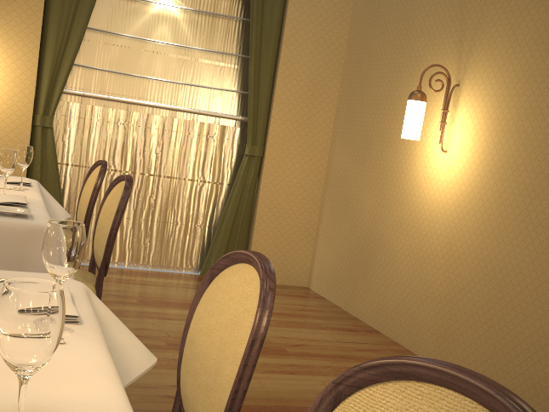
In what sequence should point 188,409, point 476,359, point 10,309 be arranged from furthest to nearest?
point 476,359 → point 188,409 → point 10,309

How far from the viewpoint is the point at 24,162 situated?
12.7 ft

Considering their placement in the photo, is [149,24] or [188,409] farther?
[149,24]

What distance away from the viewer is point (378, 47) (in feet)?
19.0

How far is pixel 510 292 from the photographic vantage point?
404 cm

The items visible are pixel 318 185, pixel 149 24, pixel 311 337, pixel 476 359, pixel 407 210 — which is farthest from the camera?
pixel 318 185

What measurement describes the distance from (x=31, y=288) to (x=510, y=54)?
3.81m

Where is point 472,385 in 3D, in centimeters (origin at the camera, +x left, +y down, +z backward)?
(-25, 23, -96)

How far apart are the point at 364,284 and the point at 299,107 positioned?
5.29ft

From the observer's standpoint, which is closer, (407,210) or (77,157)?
(407,210)

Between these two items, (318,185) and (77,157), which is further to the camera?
(318,185)

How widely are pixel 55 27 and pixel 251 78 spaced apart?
1557mm

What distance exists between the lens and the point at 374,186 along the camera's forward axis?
5.57m

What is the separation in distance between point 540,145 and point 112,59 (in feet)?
11.0

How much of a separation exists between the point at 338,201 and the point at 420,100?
1.67 metres

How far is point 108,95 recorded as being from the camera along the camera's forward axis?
231 inches

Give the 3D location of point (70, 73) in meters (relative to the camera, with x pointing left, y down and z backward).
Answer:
(1.58, -1.02, -5.81)

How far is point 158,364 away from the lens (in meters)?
3.77

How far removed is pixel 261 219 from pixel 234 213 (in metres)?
0.24

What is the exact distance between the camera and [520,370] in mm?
3892

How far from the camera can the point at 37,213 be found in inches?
124

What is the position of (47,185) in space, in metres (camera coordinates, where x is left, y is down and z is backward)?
(1.73, -0.16, -5.67)

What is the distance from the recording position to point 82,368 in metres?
1.33
